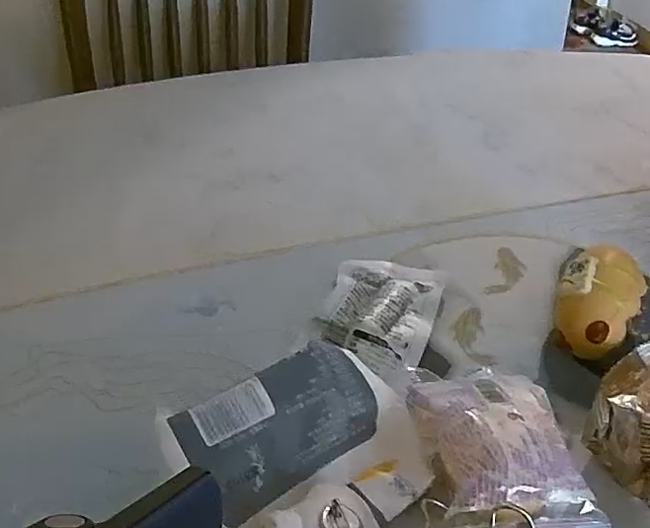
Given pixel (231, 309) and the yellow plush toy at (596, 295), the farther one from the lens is pixel (231, 309).
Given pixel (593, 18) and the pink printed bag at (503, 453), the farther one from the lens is pixel (593, 18).
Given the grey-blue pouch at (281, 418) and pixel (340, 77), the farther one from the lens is pixel (340, 77).
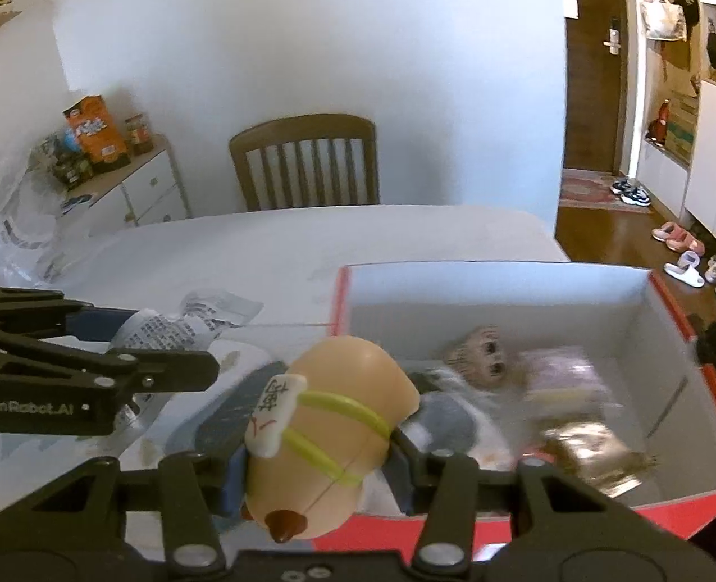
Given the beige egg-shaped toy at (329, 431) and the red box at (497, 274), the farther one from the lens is the red box.
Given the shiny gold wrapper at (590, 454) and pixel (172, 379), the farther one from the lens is the shiny gold wrapper at (590, 454).
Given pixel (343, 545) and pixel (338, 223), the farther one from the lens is pixel (338, 223).
